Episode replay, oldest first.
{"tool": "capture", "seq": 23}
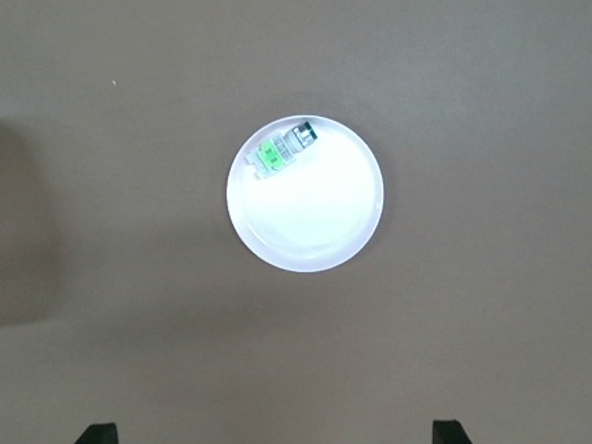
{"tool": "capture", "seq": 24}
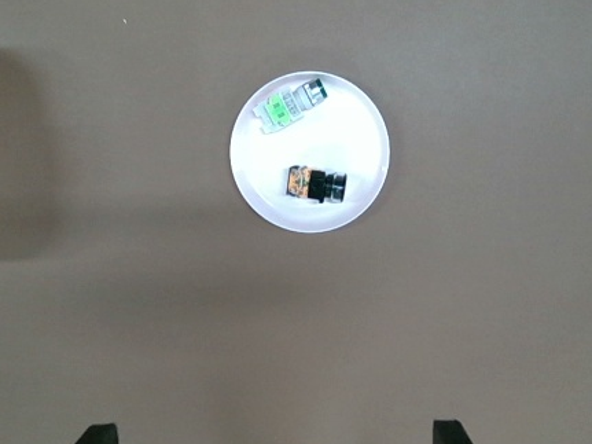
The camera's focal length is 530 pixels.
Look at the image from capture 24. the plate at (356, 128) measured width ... 18.6 centimeters
